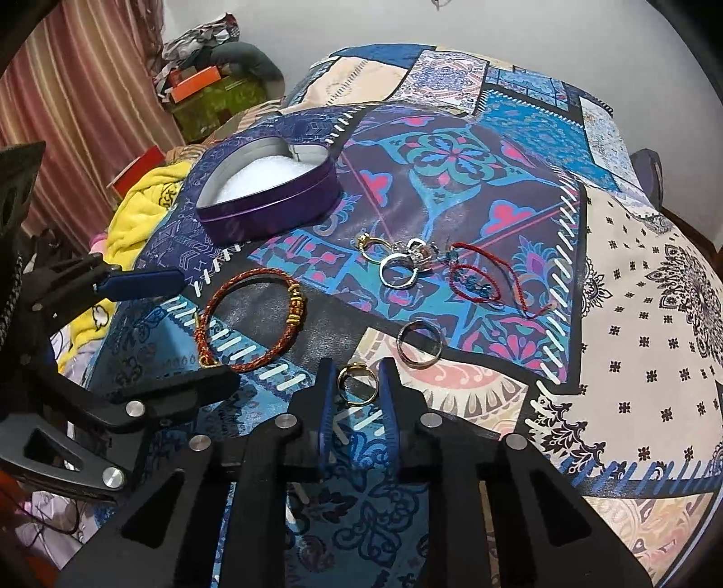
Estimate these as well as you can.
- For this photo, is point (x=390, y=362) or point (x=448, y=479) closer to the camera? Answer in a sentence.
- Looking at point (x=390, y=362) and point (x=448, y=479), what sits nearer the lens is point (x=448, y=479).
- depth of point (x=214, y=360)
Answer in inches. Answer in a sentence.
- The estimated depth of point (x=214, y=360) from the camera is 5.1 inches.
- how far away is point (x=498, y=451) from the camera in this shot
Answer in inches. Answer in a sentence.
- Looking through the camera, point (x=498, y=451) is about 2.5 inches away.
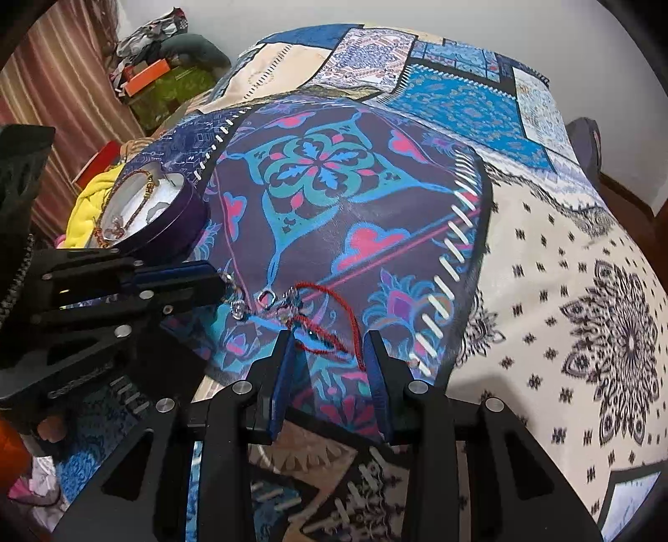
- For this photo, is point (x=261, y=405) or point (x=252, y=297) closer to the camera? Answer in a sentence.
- Looking at point (x=261, y=405) and point (x=252, y=297), what sits nearer the lens is point (x=261, y=405).
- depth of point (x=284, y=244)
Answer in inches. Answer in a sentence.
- The estimated depth of point (x=284, y=244) from the camera is 5.6 inches.
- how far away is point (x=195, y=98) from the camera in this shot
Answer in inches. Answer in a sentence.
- Looking through the camera, point (x=195, y=98) is about 32.6 inches away.
